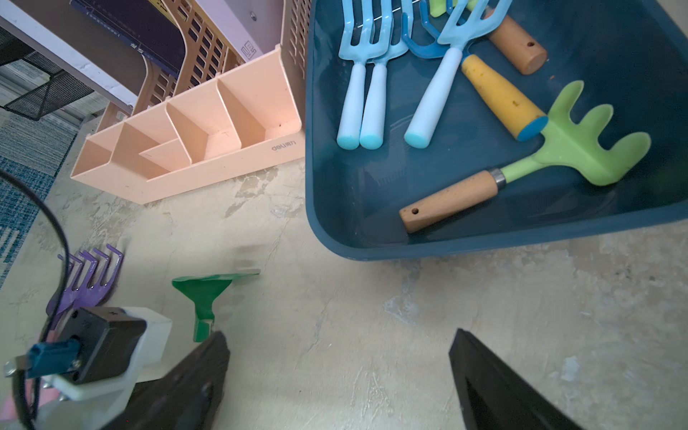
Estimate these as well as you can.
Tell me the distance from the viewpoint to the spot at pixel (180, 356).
around 277 millimeters

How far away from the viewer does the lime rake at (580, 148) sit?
around 190 millimeters

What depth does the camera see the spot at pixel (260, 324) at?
around 255 millimeters

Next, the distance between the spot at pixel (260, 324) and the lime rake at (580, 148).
around 322 millimeters

